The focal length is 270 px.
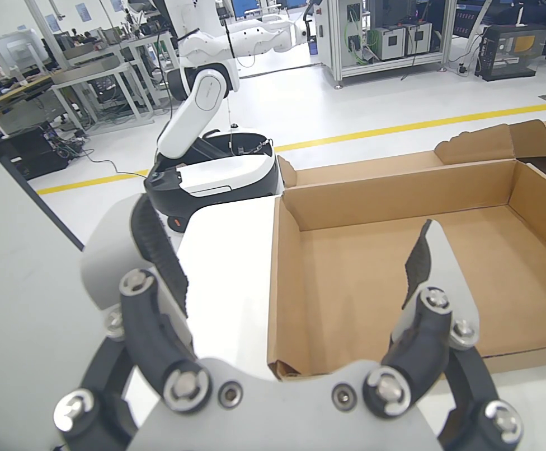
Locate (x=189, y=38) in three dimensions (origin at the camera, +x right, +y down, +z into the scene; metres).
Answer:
(-0.297, -0.662, 0.904)

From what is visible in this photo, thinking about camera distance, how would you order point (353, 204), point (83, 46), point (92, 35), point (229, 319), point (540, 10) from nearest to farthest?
point (229, 319) → point (353, 204) → point (540, 10) → point (83, 46) → point (92, 35)

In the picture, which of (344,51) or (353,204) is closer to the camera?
(353,204)

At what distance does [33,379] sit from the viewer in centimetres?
39.8

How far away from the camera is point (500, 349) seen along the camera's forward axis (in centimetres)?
22.5

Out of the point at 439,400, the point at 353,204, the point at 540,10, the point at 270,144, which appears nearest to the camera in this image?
the point at 439,400

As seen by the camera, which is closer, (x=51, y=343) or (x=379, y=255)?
(x=379, y=255)

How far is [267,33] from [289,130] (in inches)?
54.08

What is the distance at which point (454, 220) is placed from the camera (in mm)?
342

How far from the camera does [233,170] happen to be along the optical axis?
1.33 metres

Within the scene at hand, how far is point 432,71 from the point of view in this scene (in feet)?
8.47

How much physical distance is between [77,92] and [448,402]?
4463mm

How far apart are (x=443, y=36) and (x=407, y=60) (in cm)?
44.3

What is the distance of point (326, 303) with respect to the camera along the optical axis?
296 mm

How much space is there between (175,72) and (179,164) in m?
0.47

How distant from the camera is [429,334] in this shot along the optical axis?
73 millimetres

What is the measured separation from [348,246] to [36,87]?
13.992 ft

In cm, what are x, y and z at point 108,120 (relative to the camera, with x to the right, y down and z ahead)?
(-213.6, -136.1, 341.7)

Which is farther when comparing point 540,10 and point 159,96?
point 159,96

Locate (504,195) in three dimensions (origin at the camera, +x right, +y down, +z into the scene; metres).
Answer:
(0.306, -0.039, 0.326)

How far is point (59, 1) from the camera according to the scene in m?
3.88

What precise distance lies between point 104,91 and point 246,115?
237.5 cm

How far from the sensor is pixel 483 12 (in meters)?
2.19
